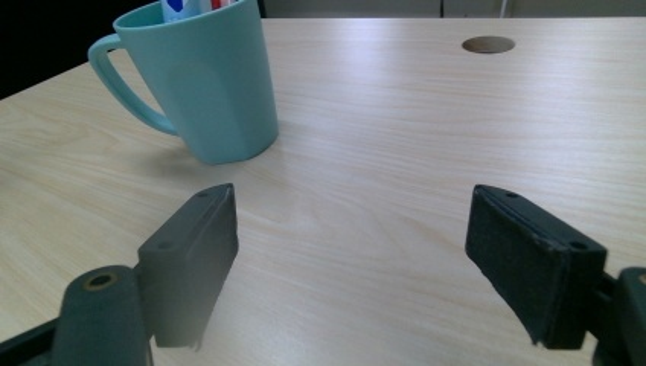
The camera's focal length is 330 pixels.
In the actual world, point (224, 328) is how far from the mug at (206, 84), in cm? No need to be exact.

14

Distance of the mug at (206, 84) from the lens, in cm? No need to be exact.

20

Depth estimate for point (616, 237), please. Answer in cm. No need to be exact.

15

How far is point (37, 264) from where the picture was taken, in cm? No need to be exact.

19

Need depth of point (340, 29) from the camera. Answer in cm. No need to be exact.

44

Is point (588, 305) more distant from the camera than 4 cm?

Yes.

